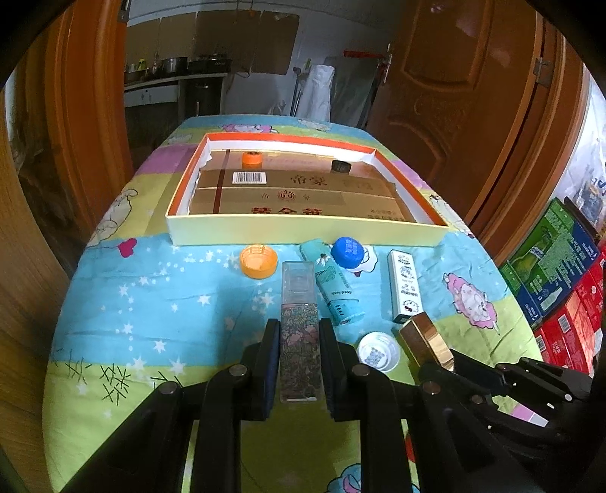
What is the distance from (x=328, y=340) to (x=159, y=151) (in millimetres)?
410

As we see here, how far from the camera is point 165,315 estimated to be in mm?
144

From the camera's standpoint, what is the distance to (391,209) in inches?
11.41

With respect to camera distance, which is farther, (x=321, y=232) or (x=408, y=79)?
(x=408, y=79)

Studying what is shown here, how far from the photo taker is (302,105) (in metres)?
1.327

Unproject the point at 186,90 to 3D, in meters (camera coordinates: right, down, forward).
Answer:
(-0.825, -1.264, 1.179)

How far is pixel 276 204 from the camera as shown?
250 mm

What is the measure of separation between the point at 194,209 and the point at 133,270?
9.4 cm

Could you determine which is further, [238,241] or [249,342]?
[238,241]

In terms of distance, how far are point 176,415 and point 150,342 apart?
96 millimetres

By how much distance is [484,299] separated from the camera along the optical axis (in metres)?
0.216

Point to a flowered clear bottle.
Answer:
[299,334]

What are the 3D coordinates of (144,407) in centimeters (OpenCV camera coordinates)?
(-5.1, 4.7, 5.3)

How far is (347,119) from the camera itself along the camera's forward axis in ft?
4.698

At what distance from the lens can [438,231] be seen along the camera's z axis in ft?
0.776

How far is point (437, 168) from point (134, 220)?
85.0 centimetres

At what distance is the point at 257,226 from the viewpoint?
191 millimetres

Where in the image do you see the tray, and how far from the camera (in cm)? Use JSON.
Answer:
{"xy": [303, 230], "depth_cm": 20.3}

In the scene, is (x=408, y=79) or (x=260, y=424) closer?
(x=260, y=424)
